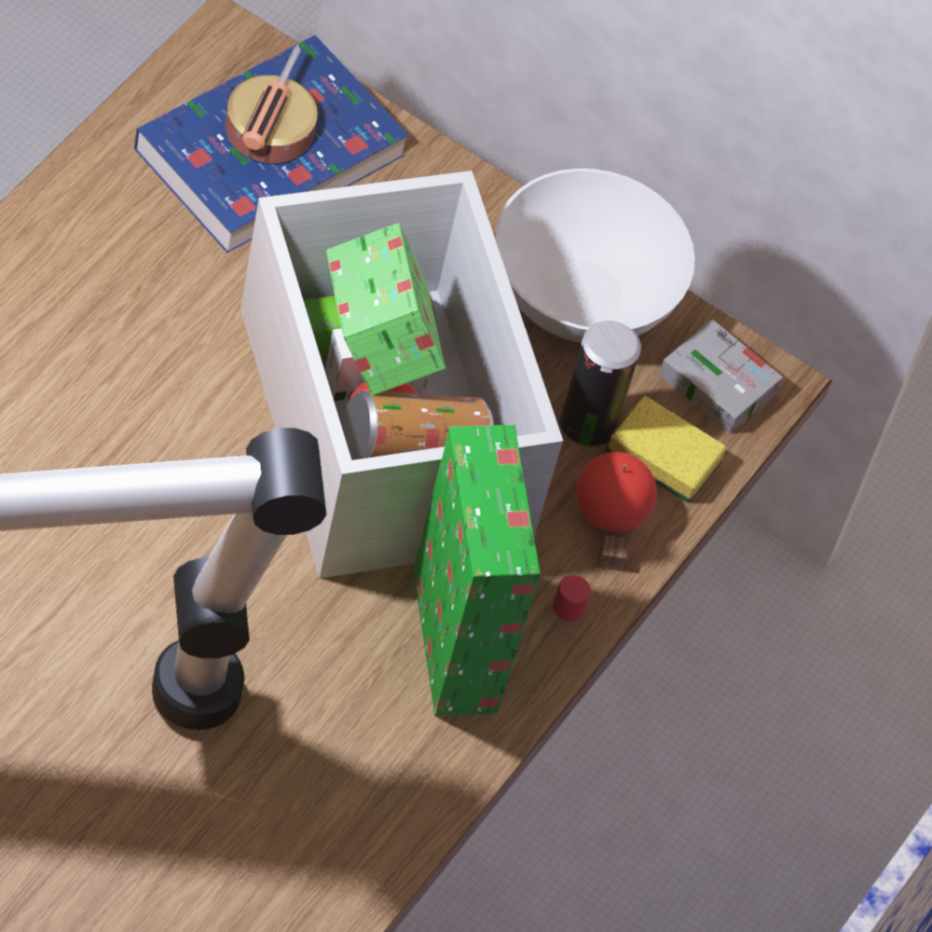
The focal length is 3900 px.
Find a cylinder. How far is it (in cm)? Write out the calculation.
Pixel: (571, 597)
Endpoints: (564, 619), (579, 576)
Span in the image = √((579 - 564)² + (619 - 576)²) = 46 px
True span ≈ 4.0 cm
Depth = focal length × true span / span in the image = 3900 × 4.0 / 46 = 339.1 cm
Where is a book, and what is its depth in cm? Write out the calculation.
Pixel: (240, 180)
Endpoints: (175, 194), (366, 89)
Span in the image = √((366 - 175)² + (194 - 89)²) = 218 px
True span ≈ 21.9 cm
Depth = focal length × true span / span in the image = 3900 × 21.9 / 218 = 391.8 cm
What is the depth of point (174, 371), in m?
3.587
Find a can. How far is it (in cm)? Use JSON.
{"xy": [287, 127], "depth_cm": 367.9}
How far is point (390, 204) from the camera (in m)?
3.540
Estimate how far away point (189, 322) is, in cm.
362.0
